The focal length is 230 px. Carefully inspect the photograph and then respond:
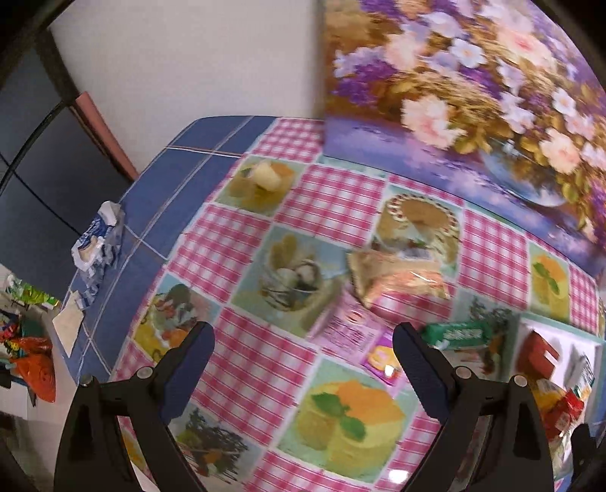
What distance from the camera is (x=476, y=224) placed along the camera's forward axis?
0.833 ft

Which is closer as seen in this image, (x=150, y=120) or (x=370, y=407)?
(x=370, y=407)

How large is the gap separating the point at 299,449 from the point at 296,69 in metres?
0.572

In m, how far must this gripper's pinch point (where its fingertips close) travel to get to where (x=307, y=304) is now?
0.120

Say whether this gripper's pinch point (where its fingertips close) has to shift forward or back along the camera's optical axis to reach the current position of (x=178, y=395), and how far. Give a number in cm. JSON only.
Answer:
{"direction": "back", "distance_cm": 6.4}

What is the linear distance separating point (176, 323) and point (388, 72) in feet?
1.385

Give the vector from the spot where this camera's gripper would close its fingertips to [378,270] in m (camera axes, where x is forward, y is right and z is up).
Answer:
(0.080, 0.072, 0.025)

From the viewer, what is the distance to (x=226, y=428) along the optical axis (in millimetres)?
196

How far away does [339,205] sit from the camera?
30.2 centimetres

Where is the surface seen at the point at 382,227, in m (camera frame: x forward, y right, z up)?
(0.275, 0.100, 0.040)

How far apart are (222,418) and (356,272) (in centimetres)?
21.8

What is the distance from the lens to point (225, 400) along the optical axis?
8.35 inches

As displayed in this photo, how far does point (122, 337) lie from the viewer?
264 millimetres

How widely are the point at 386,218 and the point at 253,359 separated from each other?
232mm

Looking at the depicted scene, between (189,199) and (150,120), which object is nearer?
(189,199)

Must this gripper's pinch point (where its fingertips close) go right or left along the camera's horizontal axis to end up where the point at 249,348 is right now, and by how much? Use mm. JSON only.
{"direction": "left", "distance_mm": 57}

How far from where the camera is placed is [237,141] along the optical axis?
41.9cm

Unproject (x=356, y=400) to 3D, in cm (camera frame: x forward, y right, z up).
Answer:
(19.5, 5.4, -13.8)

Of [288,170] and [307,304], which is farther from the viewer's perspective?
[288,170]

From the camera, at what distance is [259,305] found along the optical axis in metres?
0.257

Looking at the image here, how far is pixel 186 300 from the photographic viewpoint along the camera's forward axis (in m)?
0.275

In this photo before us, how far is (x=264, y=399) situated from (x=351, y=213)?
0.245 m

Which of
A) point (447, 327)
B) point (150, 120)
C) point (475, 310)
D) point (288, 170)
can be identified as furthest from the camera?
point (150, 120)

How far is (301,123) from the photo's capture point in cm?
40.7

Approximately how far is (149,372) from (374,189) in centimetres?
31.9

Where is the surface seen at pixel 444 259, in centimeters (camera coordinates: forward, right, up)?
(24.2, 17.1, 0.1)

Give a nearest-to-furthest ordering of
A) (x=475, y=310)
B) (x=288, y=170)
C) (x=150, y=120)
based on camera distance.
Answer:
(x=475, y=310) → (x=288, y=170) → (x=150, y=120)
